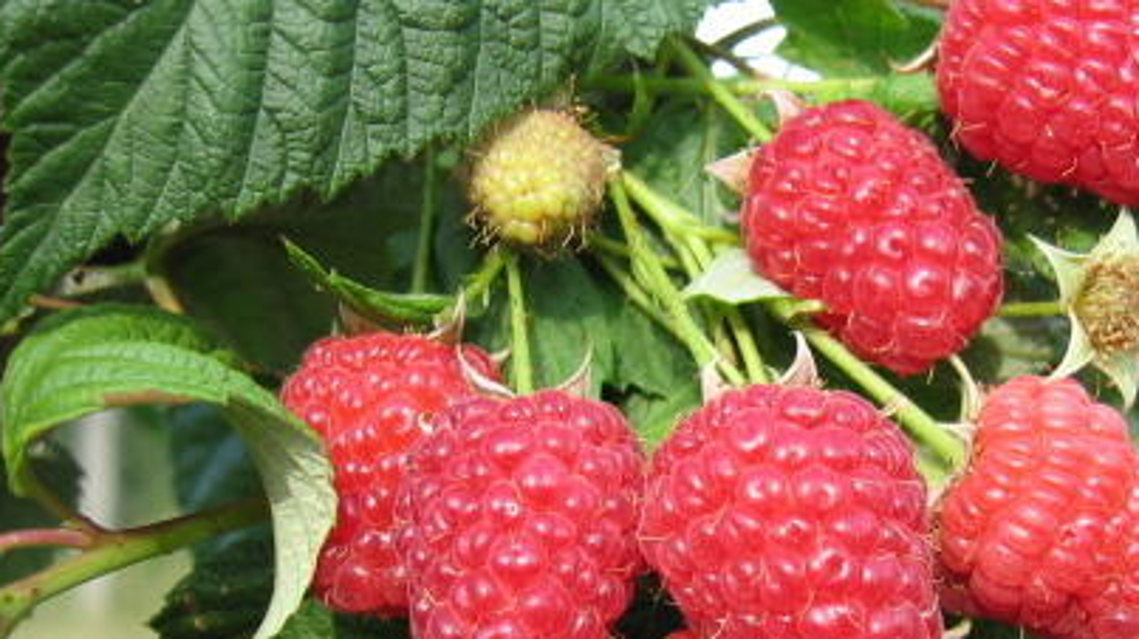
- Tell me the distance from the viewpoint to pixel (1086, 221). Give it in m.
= 0.210
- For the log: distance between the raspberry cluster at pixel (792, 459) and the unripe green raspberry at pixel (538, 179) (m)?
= 0.032
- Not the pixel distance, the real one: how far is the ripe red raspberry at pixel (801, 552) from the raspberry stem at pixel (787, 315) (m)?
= 0.025
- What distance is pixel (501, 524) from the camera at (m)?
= 0.182
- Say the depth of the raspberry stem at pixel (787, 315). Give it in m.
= 0.199
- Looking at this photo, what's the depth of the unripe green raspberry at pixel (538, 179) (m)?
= 0.198
